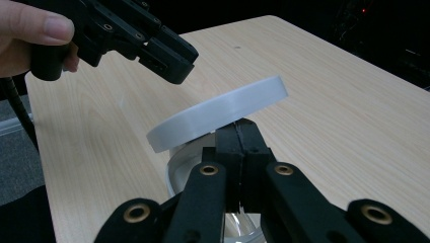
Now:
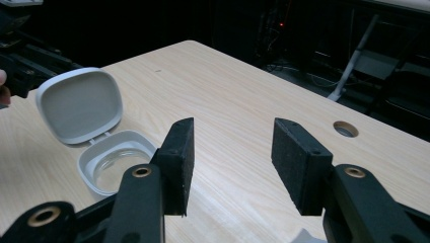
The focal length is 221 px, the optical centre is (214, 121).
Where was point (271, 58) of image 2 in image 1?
hidden
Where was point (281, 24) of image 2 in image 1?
[363, 10]
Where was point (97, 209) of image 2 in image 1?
on the gripper
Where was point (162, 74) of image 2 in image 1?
[242, 52]
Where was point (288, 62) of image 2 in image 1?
[362, 56]
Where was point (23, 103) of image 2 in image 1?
[91, 67]
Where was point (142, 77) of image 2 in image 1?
[219, 53]
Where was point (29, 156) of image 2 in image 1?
[92, 131]
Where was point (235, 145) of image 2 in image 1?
[346, 161]
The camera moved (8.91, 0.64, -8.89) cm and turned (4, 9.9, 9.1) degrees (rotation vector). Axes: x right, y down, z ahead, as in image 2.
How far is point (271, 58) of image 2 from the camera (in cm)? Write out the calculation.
Match in image 1: hidden, so can't triangulate
Depth by eye ≈ 202.3 cm
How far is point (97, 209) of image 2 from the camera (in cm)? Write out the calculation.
Match in image 1: it moves with the camera, so can't triangulate
Depth by eye ≈ 6.1 cm
